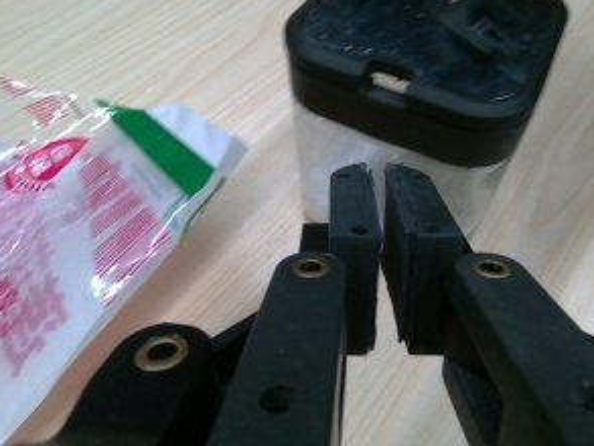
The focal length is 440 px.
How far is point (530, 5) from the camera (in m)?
0.13
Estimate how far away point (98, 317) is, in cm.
11.7
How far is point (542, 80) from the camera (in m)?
0.12
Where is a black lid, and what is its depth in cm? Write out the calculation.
Position in the image: (453, 25)
Edges: (300, 6), (539, 89)
Size in pixels = sqrt((539 - 300)^2 + (89 - 6)^2) = 253 px
Actual size: about 7.1 cm
Distance = focal length * actual size / size in pixels = 440 * 7.1 / 253 = 12.3 cm
